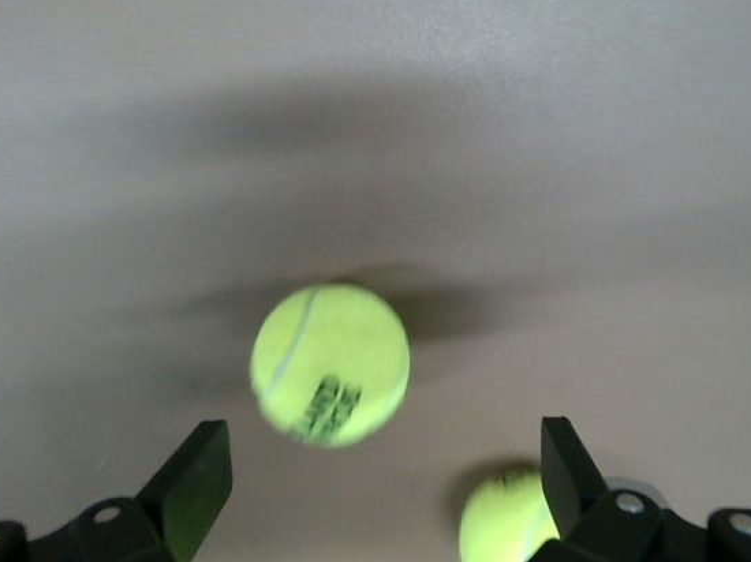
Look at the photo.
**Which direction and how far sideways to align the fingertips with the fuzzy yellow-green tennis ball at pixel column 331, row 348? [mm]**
left: 25mm

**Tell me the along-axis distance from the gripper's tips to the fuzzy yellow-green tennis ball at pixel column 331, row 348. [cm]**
about 5.1cm

